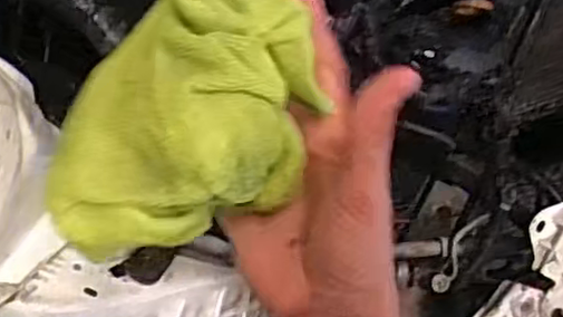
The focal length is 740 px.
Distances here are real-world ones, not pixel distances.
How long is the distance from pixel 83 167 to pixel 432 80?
355mm

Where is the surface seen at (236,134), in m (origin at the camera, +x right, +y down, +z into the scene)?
(-0.020, -0.011, 0.331)

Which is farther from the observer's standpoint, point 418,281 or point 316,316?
point 418,281

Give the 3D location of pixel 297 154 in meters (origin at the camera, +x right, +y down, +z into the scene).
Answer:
(0.007, -0.002, 0.363)

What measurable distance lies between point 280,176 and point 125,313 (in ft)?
0.930

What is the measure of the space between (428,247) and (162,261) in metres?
0.277

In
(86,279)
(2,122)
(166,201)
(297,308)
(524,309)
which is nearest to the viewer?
(166,201)

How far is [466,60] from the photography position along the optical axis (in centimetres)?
67.0

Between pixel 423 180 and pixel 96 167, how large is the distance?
0.876 meters

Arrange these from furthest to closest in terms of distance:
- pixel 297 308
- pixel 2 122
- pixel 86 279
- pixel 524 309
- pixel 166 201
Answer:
pixel 524 309 → pixel 86 279 → pixel 2 122 → pixel 297 308 → pixel 166 201

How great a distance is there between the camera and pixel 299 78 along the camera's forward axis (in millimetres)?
366

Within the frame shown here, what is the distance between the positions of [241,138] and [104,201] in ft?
0.233

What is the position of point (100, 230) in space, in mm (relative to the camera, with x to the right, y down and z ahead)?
(-85, 34, 343)

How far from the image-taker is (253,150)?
33.7cm

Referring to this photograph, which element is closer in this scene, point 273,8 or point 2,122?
point 273,8

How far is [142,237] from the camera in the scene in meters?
0.349

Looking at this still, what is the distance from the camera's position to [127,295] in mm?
593

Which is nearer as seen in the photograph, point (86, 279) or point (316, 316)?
point (316, 316)

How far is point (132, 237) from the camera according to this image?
1.135 ft

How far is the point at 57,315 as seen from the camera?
1.798ft

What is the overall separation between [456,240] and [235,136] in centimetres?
46.5

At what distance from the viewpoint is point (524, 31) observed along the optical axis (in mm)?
1163

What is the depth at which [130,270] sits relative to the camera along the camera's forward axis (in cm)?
60.3
